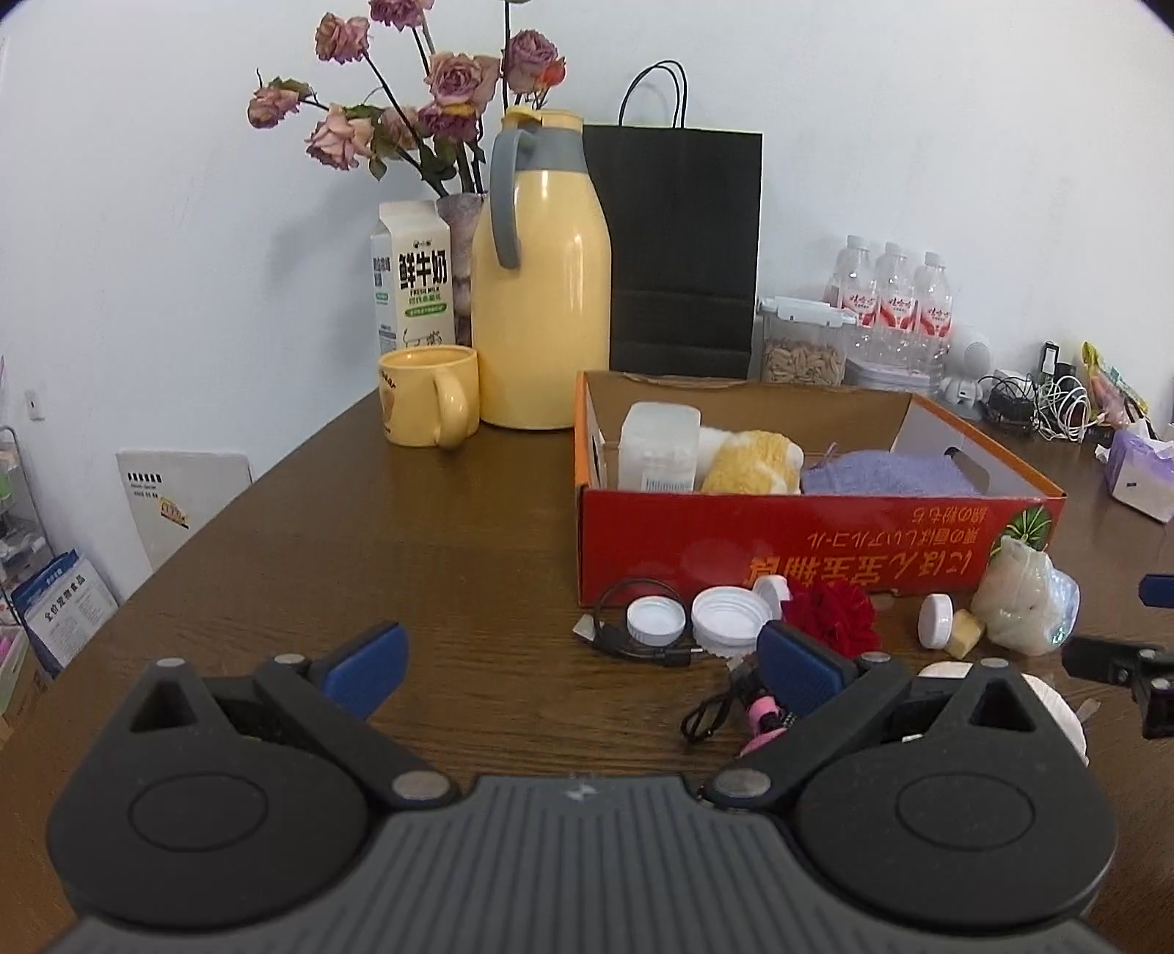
### Give the 3D distance separating the yellow plush toy at (752, 461) and the box at (695, 541). (Unit: millimetres) Number only.
91

### Looking at the picture, what's the actual width of the mug in millimetres? Number only.
92

### What's the minimum gripper opening that fits around the white round lid at (654, 617) in millimetres? Number only.
29

### Along the viewing direction, how far away is the white round lid at (654, 617) in millimetres? Number only.
263

